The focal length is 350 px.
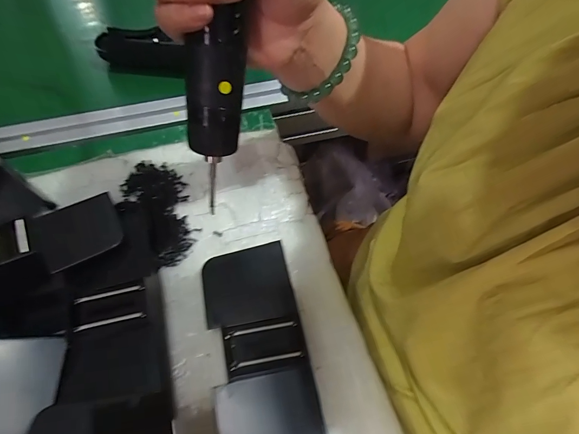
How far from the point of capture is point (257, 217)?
0.325 meters

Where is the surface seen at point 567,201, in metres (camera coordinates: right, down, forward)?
(0.120, -0.006, 0.160)

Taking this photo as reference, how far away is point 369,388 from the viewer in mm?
260

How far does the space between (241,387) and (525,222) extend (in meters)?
0.196

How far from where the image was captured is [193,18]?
0.168m

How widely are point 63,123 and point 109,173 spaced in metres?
0.103

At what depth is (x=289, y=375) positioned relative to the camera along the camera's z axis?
24.3 centimetres

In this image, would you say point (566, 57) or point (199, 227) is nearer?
point (566, 57)

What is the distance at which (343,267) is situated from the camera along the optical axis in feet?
1.400

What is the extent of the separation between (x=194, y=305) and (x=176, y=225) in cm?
7.8

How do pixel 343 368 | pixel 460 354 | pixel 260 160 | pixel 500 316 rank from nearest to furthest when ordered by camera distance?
pixel 500 316
pixel 460 354
pixel 343 368
pixel 260 160

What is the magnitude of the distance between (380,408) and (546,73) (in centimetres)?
22.7

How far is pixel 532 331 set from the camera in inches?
6.66

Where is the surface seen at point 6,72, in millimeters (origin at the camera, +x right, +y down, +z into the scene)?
(-356, -182, 421)

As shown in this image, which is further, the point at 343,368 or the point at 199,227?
the point at 199,227

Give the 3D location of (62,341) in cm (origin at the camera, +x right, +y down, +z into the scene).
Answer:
(-16.3, 9.0, 23.2)

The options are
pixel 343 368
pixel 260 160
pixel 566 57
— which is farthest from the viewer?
pixel 260 160

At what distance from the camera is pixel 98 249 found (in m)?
0.265

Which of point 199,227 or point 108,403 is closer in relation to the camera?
point 108,403

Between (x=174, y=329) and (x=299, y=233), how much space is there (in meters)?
0.137

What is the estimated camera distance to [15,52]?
410 millimetres

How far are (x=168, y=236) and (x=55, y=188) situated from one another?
5.20 inches

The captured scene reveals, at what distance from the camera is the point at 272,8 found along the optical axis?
0.194 m
